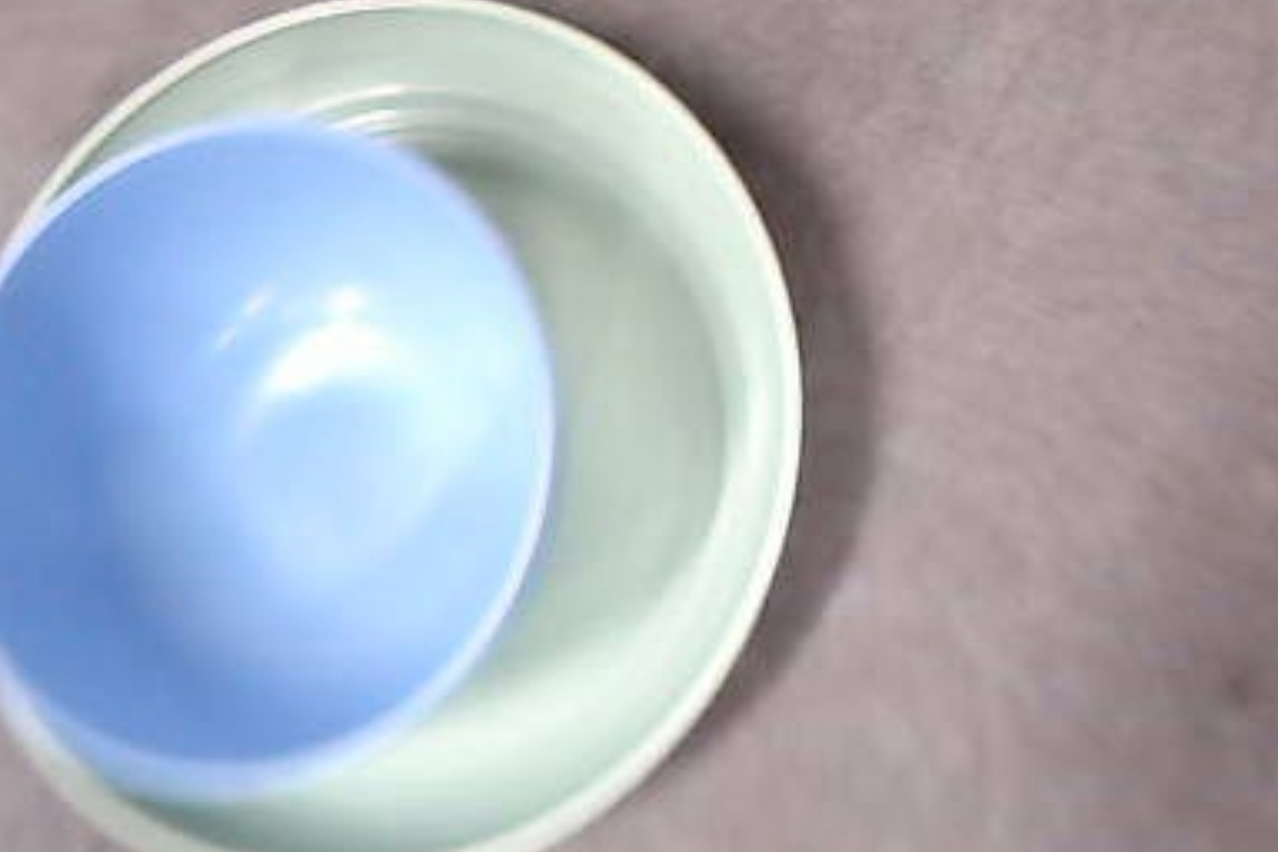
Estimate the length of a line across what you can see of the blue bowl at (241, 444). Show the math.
Physical size ≈ 13.3 cm
Edge pixels: (237, 124), (237, 793)
Size in pixels = 793 - 124 = 669 px
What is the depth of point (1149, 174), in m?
0.30
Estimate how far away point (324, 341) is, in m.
0.34
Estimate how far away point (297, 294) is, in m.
0.33
